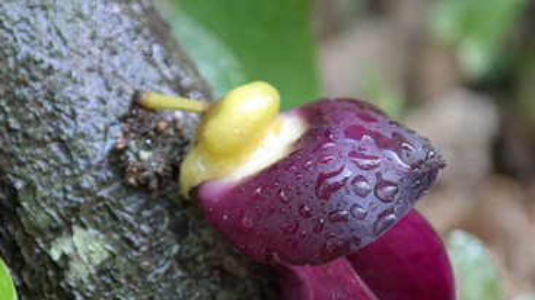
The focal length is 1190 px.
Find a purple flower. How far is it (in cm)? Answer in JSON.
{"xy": [334, 232], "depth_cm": 14.4}
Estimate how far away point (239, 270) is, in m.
0.164
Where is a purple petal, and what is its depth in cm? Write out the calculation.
Position in the image: (327, 187)
Edges: (222, 230), (429, 143)
Apparent size = √((429 - 222)² + (230 - 143)²) = 225 px
Physical size ≈ 2.8 cm
Depth = focal length · physical size / apparent size = 1190 · 2.8 / 225 = 14.8 cm
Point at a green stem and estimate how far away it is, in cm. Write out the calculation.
Position in the image: (169, 102)
Edges: (133, 98), (210, 107)
Apparent size = √((210 - 133)² + (107 - 98)²) = 78 px
Physical size ≈ 1.0 cm
Depth = focal length · physical size / apparent size = 1190 · 1.0 / 78 = 15.3 cm
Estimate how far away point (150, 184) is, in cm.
15.8
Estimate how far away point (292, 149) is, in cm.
15.2
